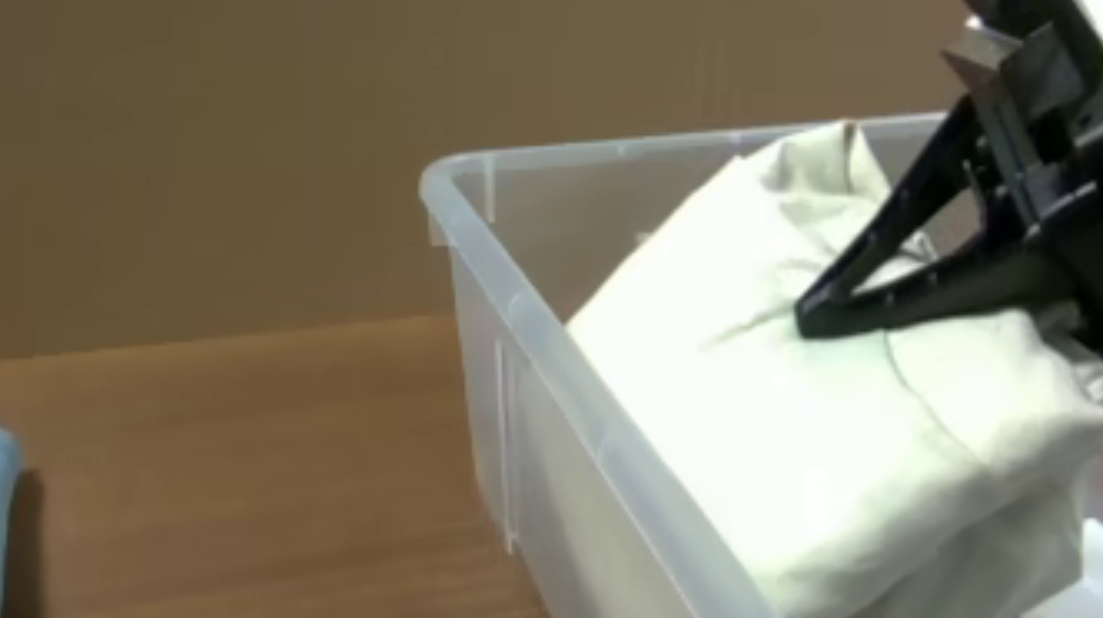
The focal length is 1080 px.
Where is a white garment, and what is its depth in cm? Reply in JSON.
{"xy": [882, 453], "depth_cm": 26.5}
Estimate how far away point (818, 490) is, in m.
0.275
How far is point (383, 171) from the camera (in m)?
0.587
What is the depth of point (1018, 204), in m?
0.265
